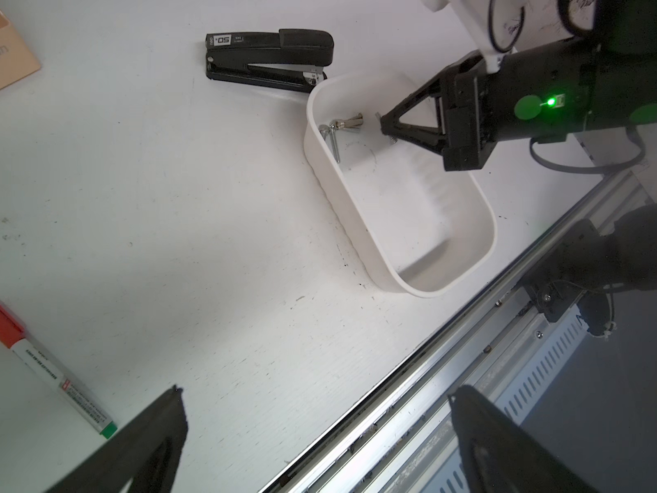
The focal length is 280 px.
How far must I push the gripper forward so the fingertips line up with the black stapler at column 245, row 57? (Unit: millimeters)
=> 314
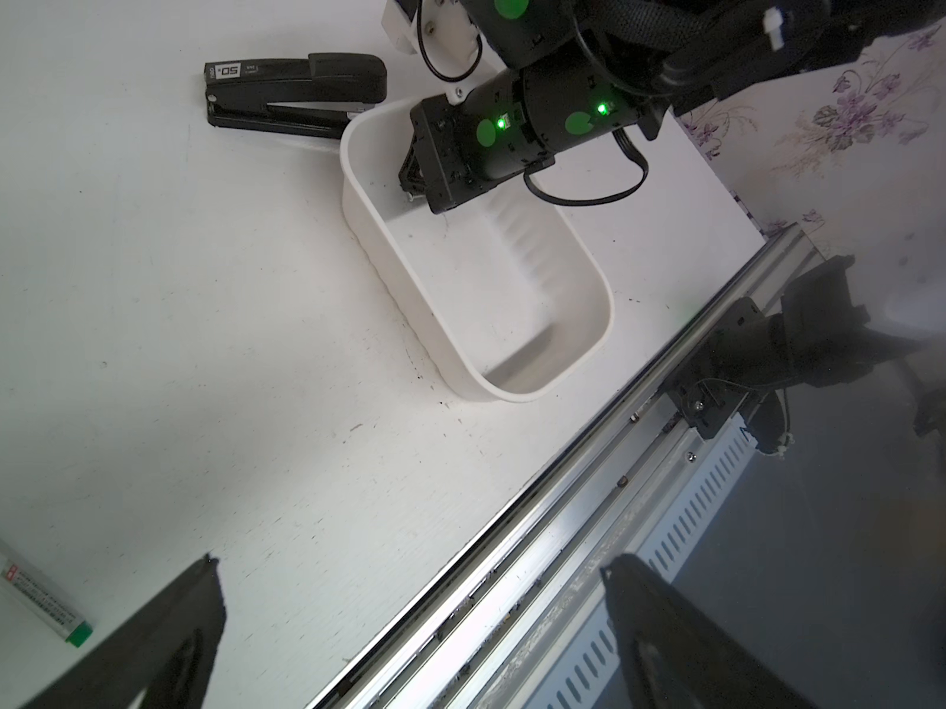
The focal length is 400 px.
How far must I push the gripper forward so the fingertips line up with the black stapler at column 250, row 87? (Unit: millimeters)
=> 311
